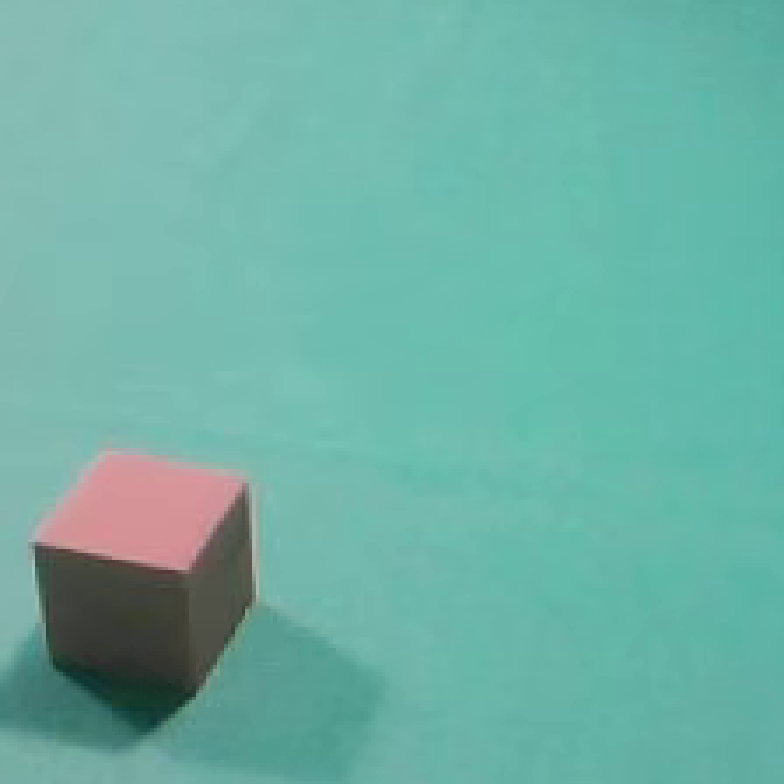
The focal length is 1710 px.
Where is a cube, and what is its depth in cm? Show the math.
Location: (145, 558)
Opposite edges: (122, 676), (165, 459)
Size in the image = √((165 - 122)² + (676 - 459)²) = 221 px
True size ≈ 4.4 cm
Depth = focal length · true size / size in the image = 1710 · 4.4 / 221 = 34.0 cm
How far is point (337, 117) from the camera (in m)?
0.543
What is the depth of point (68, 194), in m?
0.492
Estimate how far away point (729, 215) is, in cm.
50.7
